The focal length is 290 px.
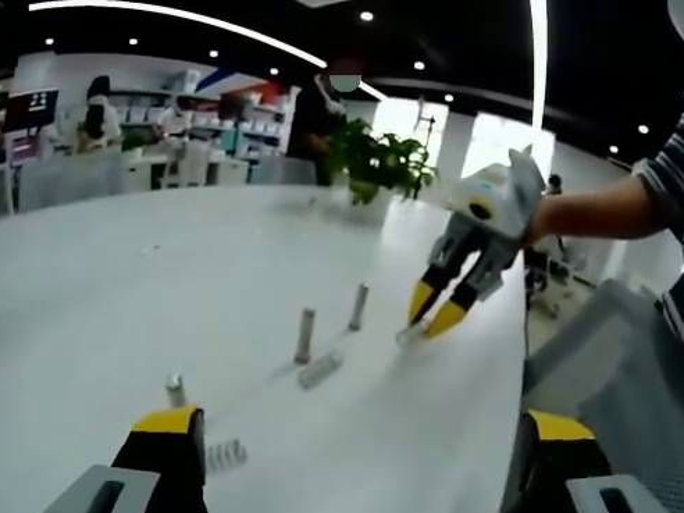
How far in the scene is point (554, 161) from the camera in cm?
356.3

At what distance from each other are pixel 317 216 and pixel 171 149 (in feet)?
7.474

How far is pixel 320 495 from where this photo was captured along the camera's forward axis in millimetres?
144

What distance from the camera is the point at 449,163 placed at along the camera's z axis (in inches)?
174.92

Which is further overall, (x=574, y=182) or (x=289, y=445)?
(x=574, y=182)

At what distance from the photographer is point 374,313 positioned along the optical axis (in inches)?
15.41

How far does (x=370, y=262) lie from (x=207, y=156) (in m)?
2.534

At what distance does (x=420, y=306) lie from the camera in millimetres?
286

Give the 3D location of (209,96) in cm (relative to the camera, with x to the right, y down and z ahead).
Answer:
(-224.7, -266.8, 403.0)

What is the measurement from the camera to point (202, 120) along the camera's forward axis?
3839mm

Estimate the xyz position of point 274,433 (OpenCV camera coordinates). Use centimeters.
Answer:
(-5.4, 13.0, 18.8)

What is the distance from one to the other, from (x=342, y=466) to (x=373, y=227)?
76.8 centimetres

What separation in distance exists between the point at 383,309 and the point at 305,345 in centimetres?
17.1

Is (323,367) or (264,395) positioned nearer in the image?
(264,395)

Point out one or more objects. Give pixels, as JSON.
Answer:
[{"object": "striped sleeve", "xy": [670, 175]}]

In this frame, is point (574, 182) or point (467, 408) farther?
point (574, 182)

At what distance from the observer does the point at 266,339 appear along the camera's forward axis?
29.6 centimetres

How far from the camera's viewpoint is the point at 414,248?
0.766 meters
